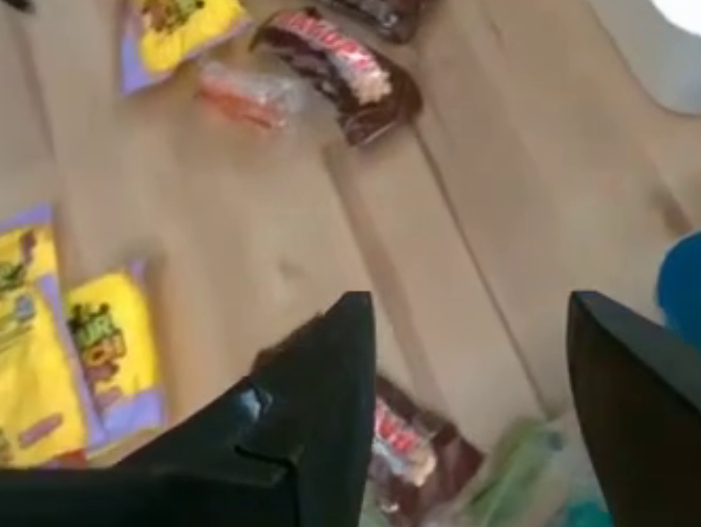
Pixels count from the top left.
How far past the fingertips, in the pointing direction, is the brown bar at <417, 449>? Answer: 12.3 centimetres.
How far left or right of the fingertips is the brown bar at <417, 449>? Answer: 1.4 centimetres left.
